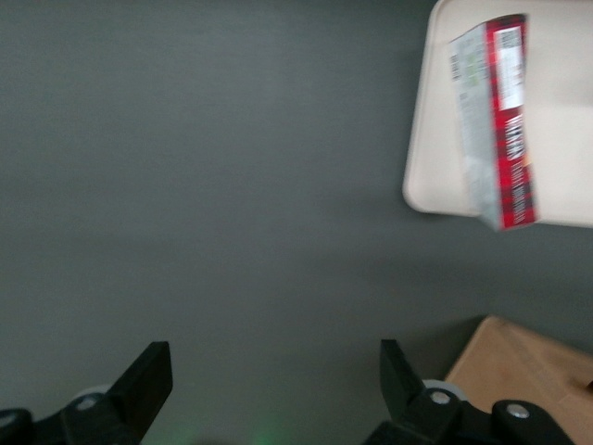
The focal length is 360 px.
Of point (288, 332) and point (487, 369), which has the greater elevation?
Point (487, 369)
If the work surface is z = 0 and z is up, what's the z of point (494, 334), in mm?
37 mm
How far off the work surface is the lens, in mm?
494 mm
